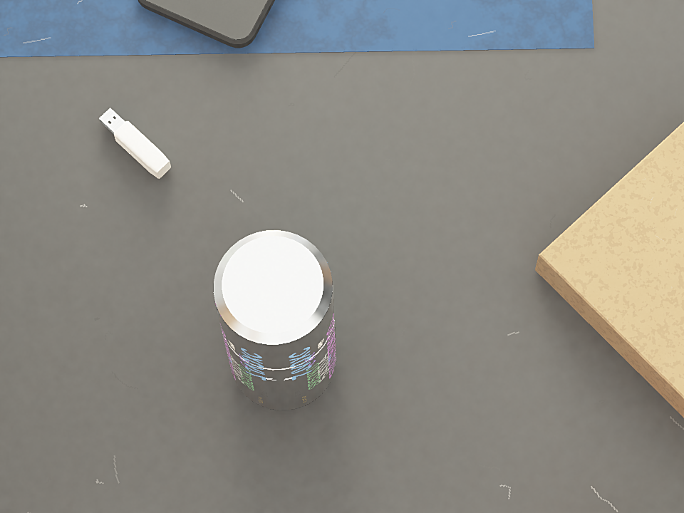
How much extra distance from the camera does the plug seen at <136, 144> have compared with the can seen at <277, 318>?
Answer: Roughly 15.5 cm.
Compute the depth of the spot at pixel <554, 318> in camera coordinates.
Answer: Roughly 111.0 cm.
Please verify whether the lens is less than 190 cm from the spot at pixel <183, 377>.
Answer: Yes.
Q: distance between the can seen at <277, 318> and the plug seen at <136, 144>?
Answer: Roughly 19.2 cm.
